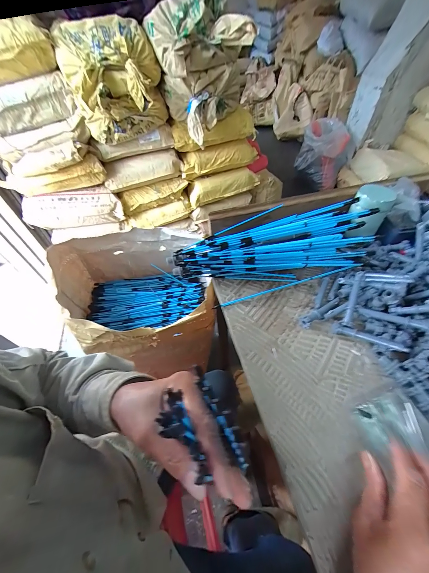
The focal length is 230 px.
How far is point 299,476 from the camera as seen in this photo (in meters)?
0.25

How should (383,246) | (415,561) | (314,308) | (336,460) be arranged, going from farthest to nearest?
1. (383,246)
2. (314,308)
3. (336,460)
4. (415,561)

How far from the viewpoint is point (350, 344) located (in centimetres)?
34.9

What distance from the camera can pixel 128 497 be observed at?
308 millimetres

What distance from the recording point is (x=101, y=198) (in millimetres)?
1179

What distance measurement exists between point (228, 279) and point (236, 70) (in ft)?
3.53

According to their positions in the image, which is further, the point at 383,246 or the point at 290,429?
the point at 383,246

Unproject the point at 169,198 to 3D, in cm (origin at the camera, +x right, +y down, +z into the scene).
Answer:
(-25.6, -50.6, 129.2)

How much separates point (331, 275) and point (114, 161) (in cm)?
118.9

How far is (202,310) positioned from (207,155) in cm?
99.5

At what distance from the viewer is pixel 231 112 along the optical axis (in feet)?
3.69

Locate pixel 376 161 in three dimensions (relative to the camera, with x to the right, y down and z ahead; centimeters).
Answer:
(117.8, -91.2, 164.0)

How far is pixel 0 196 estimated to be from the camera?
1.04 metres

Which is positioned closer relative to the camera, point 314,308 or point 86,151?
point 314,308

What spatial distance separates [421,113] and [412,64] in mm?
317

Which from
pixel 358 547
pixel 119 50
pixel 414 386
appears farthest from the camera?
pixel 119 50

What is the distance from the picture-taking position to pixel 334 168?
1.92 metres

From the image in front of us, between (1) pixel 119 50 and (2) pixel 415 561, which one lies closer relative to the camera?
(2) pixel 415 561

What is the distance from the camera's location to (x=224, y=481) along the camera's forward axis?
14.7 cm

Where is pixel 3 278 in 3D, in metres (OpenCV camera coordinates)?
(-1.517, -0.054, 1.620)

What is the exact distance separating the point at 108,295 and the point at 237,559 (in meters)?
0.62

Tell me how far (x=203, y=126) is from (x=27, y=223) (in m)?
1.00

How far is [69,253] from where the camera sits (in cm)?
62.7
